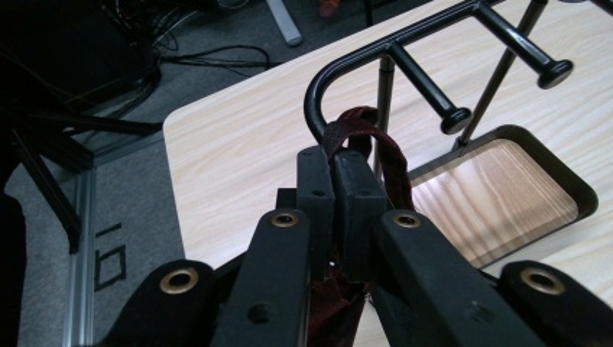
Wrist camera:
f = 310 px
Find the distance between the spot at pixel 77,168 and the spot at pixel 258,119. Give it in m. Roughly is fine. 1.19 m
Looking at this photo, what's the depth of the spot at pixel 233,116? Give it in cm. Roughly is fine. 40 cm
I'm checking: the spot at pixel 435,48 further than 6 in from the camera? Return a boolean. True
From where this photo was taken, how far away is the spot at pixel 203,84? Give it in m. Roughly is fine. 1.34 m
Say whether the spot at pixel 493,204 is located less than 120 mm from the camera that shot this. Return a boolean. False
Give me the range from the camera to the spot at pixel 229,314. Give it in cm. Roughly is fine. 5 cm
